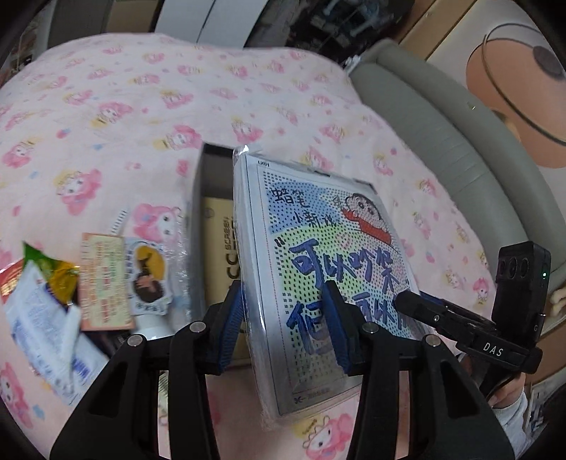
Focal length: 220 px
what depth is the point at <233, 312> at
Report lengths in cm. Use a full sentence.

The camera is separated from the point at <233, 312> by 8.9 centimetres.

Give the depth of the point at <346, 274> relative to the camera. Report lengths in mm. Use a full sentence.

The camera sees the point at <346, 274> at a depth of 136 millimetres.

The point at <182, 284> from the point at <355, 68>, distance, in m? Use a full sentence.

The Euclidean distance from the point at <182, 284> to the point at <355, 68> measures 1.462 metres.

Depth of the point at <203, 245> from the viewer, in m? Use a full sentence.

The depth of the point at <203, 245> is 0.251 metres.

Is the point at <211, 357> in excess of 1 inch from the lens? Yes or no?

yes

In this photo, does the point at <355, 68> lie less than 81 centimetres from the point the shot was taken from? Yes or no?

no

